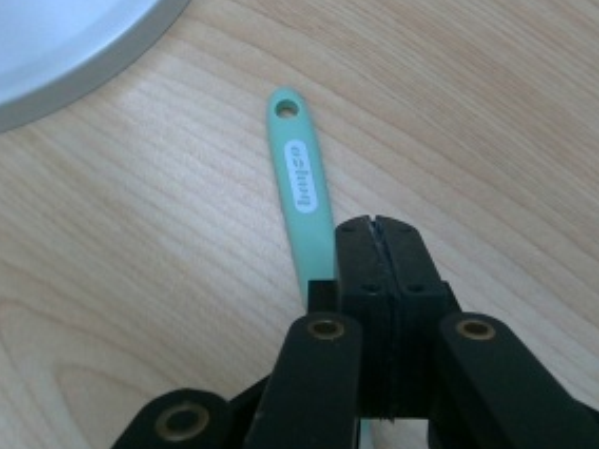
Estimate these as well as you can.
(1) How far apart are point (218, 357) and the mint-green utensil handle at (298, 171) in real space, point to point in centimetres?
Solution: 6.0
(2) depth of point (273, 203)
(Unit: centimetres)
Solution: 14.7
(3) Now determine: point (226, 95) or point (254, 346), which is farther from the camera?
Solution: point (226, 95)
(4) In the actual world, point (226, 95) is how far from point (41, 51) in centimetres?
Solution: 6.0
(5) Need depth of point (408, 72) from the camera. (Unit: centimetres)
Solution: 16.0
